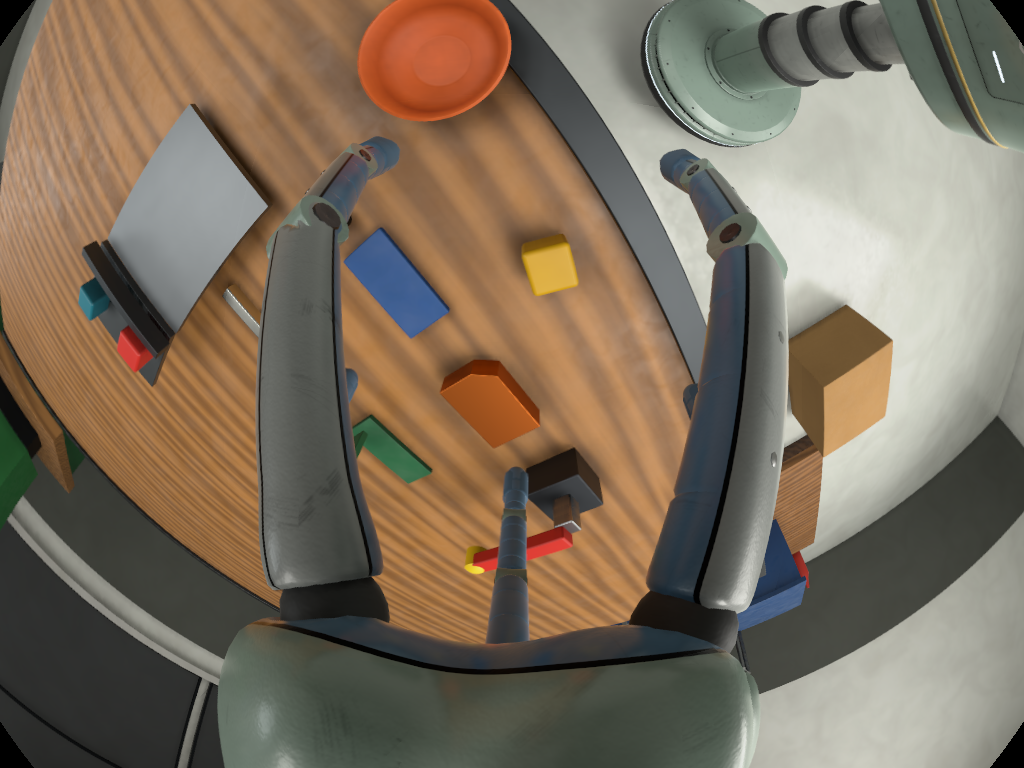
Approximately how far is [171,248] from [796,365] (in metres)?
1.760

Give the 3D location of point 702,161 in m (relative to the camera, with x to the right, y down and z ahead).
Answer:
(0.059, -0.069, 0.090)

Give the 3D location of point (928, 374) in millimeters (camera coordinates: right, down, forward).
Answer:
(2664, -61, 1267)

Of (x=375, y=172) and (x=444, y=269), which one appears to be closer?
(x=375, y=172)

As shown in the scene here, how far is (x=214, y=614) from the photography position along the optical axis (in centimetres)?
184.8

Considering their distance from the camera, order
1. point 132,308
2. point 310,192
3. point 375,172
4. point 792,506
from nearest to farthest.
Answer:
point 310,192
point 375,172
point 132,308
point 792,506

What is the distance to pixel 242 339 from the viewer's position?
0.357 metres

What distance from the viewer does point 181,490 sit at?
58.2 centimetres

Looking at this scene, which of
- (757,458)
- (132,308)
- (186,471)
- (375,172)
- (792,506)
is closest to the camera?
(757,458)

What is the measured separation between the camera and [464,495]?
1.609ft

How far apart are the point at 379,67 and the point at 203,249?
0.236 meters

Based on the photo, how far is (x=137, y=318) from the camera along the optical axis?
240mm

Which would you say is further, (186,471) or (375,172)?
(186,471)

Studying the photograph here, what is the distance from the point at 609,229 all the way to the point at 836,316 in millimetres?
1542

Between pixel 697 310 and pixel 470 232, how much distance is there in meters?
0.217

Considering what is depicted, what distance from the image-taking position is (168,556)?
5.768 ft

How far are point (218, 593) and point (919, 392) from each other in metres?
5.349

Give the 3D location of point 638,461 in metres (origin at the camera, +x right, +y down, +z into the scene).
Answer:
(0.160, 0.098, 0.443)

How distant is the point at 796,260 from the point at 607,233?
1.294 metres

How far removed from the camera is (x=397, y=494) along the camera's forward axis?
49.8 centimetres

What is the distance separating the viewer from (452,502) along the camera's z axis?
501mm

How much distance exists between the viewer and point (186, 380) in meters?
0.396

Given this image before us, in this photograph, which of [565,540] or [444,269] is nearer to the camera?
[444,269]
